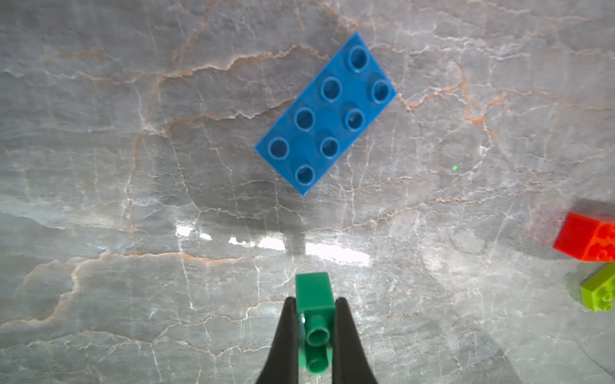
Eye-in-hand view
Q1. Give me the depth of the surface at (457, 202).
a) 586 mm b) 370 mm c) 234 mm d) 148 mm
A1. d

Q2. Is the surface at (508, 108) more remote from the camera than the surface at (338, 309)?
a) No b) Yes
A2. b

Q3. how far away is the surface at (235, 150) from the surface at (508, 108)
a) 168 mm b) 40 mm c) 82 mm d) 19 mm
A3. a

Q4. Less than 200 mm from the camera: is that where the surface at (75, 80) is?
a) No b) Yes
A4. b

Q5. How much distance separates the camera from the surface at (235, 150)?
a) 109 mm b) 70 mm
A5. a

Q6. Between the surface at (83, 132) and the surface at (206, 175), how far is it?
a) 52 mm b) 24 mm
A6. a

